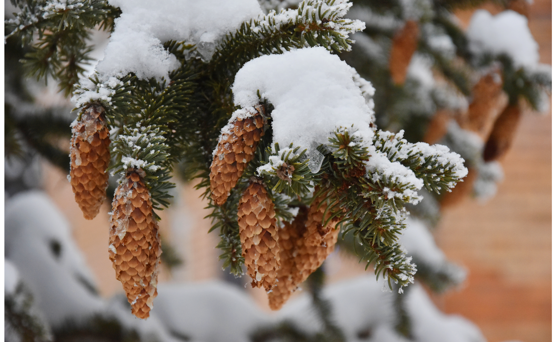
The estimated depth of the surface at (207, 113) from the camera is 40 centimeters.
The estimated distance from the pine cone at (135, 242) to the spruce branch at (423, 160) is 20 centimeters.
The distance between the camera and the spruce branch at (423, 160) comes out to 32 centimeters.
